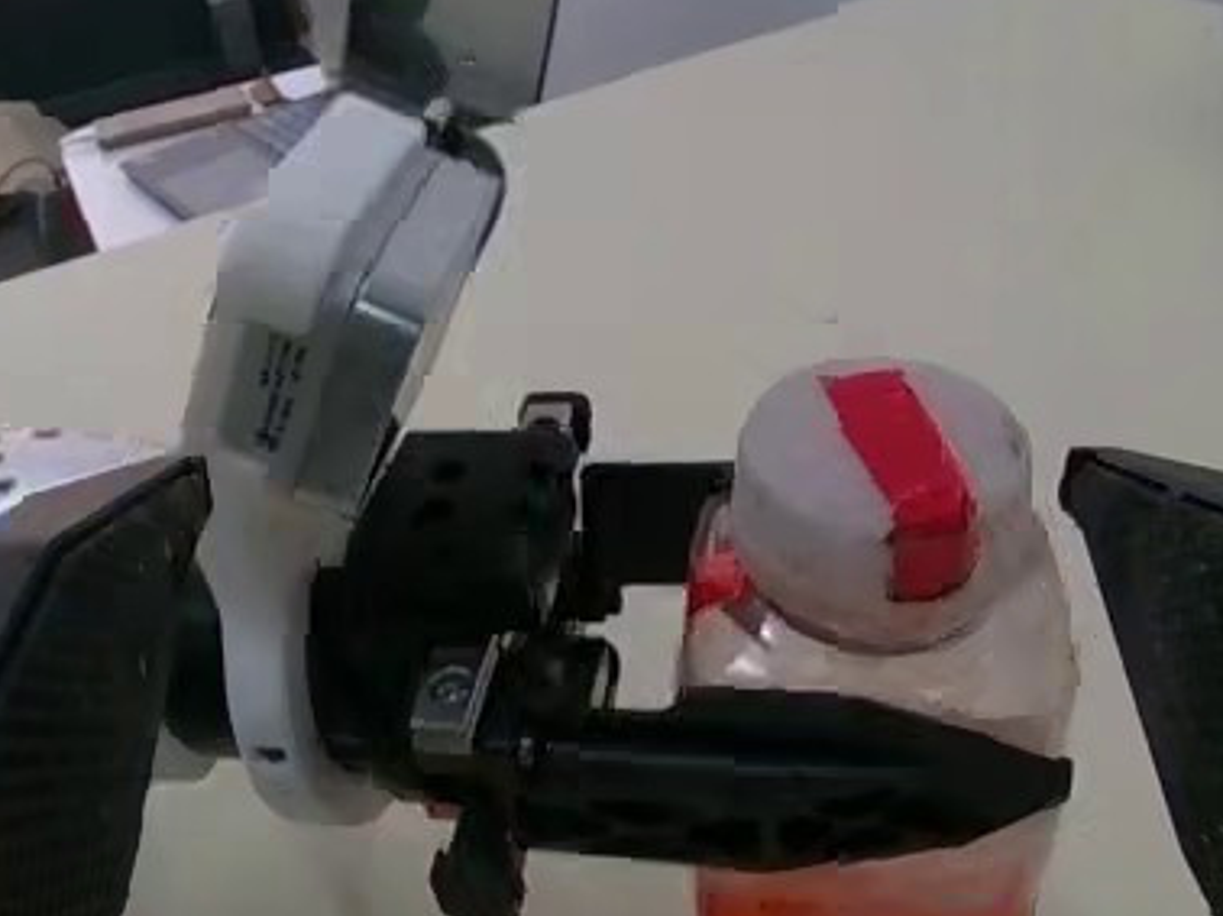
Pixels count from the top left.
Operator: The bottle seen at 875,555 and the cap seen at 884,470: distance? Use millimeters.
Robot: 11
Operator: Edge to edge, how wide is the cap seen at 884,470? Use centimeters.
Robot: 3
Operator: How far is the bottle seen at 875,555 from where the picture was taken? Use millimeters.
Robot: 153
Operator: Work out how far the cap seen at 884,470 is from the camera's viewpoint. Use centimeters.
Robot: 16
